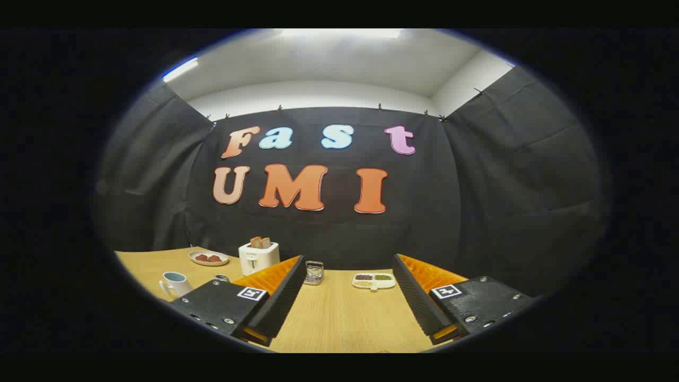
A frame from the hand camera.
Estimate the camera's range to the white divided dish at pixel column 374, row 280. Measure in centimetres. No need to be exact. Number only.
65
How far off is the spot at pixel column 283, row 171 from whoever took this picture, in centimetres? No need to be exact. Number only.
91
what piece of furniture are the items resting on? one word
table
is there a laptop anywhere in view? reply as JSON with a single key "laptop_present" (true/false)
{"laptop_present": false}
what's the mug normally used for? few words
drinking hot beverages
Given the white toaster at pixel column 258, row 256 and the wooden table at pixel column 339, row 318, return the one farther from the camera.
white toaster
